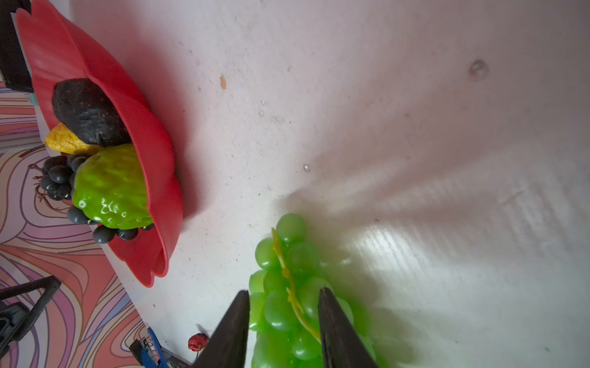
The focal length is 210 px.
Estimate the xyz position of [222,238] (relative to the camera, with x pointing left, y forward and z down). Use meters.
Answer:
(0.060, 0.200, 0.050)

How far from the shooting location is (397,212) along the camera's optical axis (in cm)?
9.8

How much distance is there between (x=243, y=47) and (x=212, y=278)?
0.229m

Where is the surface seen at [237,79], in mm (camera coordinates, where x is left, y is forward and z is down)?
(28, 124, -59)

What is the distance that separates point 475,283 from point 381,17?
110mm

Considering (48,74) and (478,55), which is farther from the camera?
(48,74)

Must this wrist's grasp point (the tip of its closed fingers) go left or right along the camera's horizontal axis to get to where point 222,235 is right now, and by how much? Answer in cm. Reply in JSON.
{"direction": "left", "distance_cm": 5.7}

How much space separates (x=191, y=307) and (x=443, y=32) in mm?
400

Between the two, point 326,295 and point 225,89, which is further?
point 225,89

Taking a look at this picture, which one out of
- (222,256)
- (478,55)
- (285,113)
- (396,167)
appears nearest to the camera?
(478,55)

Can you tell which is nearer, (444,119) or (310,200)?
(444,119)

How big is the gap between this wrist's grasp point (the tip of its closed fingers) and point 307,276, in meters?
0.019

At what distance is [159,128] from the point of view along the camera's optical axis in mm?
162

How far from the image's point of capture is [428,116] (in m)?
0.079

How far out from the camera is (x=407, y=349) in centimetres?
12.1

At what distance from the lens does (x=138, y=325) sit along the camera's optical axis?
0.707 m

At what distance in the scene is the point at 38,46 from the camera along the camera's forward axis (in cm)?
19.0

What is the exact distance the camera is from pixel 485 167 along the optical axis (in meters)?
0.075

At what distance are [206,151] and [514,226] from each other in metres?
0.177

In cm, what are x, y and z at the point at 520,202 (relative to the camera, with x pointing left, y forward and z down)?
(-8.3, 7.3, 0.6)

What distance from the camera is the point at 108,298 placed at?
679 mm

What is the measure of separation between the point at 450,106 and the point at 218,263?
22.4 cm

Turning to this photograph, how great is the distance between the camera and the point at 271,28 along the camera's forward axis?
102 mm

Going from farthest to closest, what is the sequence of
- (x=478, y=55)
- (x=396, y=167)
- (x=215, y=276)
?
(x=215, y=276) > (x=396, y=167) > (x=478, y=55)

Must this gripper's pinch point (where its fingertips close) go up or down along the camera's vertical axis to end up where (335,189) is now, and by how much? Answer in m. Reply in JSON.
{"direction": "up", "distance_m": 0.047}

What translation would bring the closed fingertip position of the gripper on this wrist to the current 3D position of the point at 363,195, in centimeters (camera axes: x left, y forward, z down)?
(-4.2, 1.1, -4.5)
